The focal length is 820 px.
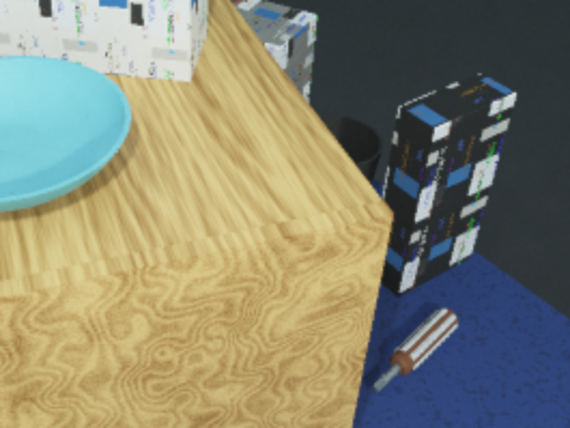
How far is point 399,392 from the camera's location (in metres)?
0.680

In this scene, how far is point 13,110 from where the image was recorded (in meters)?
0.476

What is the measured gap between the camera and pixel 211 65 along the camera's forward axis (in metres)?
0.544

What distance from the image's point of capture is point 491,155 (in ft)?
2.354
